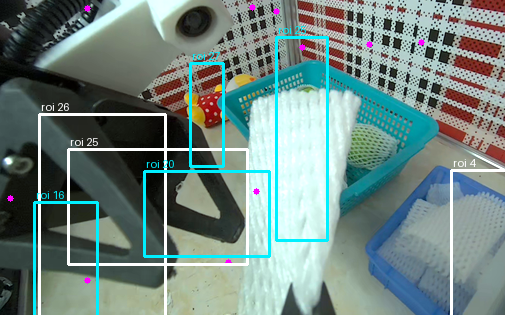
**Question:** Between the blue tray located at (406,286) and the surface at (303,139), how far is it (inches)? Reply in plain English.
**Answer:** The 3D distance between the surface at (303,139) and the blue tray located at (406,286) comes to 10 inches.

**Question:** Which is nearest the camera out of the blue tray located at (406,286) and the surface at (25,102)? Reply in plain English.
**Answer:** Comparing how far the blue tray located at (406,286) and the surface at (25,102) are from the camera, the nearer is the surface at (25,102).

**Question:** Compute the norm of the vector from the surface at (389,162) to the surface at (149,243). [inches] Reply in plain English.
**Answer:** A straight line from the surface at (389,162) to the surface at (149,243) would be 13 inches long.

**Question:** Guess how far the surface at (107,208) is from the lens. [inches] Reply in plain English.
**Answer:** The camera's distance to the surface at (107,208) comes out to 4 inches.

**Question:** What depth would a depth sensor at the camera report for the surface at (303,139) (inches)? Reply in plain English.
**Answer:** Looking through the camera, the surface at (303,139) is about 4 inches away.

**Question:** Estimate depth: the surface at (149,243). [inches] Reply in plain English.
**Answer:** The distance from the camera to the surface at (149,243) is 4 inches.

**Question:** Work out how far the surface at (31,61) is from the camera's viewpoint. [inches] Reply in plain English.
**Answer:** The distance from the camera to the surface at (31,61) is 5 inches.

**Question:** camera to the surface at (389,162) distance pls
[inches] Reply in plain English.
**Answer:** The range from the camera to the surface at (389,162) is 13 inches.

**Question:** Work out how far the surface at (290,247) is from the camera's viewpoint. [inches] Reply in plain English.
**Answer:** The depth of the surface at (290,247) is 4 inches.

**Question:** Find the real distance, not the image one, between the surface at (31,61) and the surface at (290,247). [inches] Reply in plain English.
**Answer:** The segment joining the surface at (31,61) and the surface at (290,247) has a length of 6 inches.

